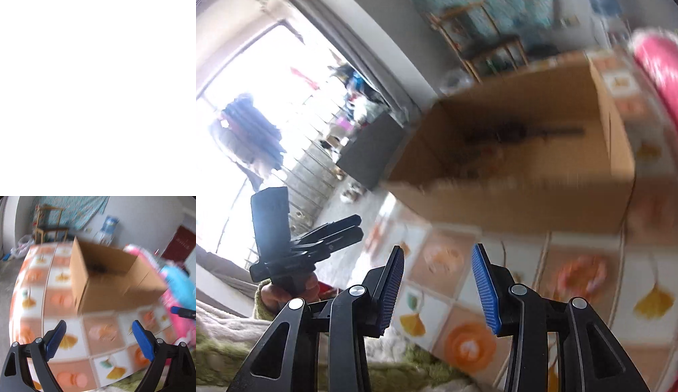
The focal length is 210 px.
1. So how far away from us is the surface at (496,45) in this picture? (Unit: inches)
37.6 inches
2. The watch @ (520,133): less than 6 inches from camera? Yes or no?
No
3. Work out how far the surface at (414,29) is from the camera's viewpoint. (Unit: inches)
53.4 inches
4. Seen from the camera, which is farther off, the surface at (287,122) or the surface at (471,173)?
The surface at (287,122)
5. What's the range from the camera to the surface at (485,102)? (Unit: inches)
12.9 inches
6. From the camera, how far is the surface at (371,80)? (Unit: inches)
60.2 inches
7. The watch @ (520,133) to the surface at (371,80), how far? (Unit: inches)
65.8 inches
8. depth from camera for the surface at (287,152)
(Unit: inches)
80.0 inches
